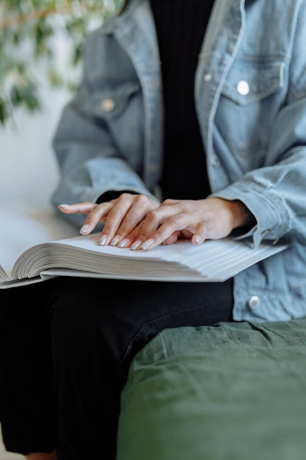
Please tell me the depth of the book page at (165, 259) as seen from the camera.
About 86.2 cm
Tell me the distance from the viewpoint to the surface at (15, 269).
About 96.1 cm
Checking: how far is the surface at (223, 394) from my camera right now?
About 78.4 cm
